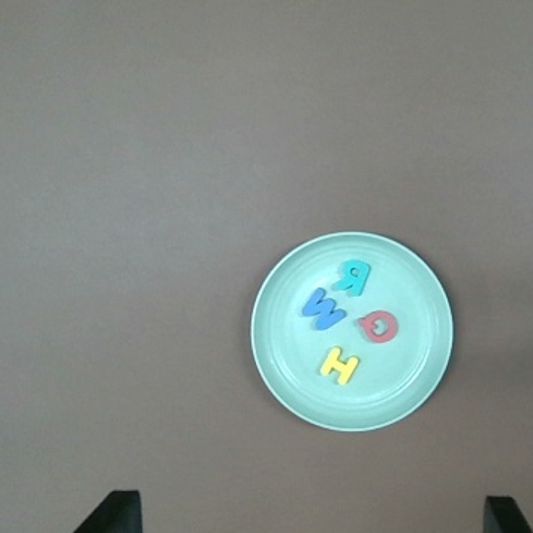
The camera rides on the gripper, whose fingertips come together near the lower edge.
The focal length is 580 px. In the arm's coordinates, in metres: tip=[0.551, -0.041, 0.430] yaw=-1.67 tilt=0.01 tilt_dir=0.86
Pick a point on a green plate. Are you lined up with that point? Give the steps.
Green plate: at (351, 333)
Where the gripper would land: (345, 332)
Error right in the image: about 0.006 m
Error up in the image: about 0.000 m
Image right, in the arm's axes = (cos(yaw), sin(yaw)) = (cos(-1.67), sin(-1.67)) = (-0.099, -0.995)
Image up, in the arm's axes = (-sin(yaw), cos(yaw)) = (0.995, -0.099)
Move = error right * image right + error up * image up = 0.006 * (-0.099, -0.995) + 0.000 * (0.995, -0.099) = (-0.001, -0.006) m
New position = tip + move = (0.551, -0.041) + (-0.001, -0.006) = (0.550, -0.047) m
Distance to move = sqrt((-0.001)^2 + (-0.006)^2) = 0.006 m
Lined up (within 0.02 m)? 0.006 < 0.02, so yes
